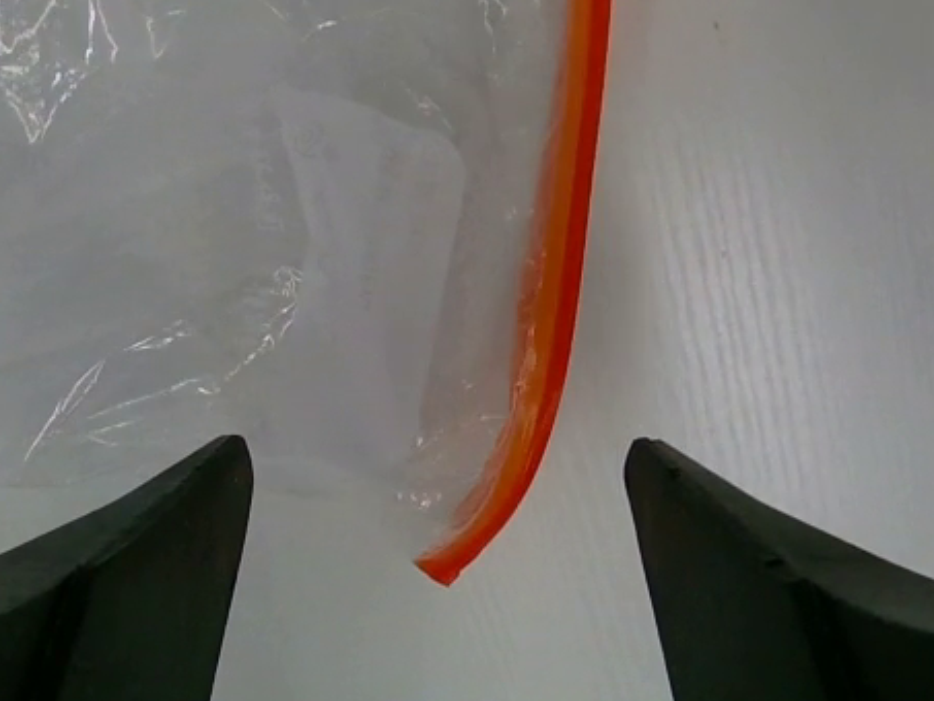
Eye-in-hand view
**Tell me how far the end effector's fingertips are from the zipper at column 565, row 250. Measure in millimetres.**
About 116 mm

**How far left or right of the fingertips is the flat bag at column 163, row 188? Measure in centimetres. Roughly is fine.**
Left: 10 cm

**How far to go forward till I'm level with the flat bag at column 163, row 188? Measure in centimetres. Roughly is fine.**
About 13 cm

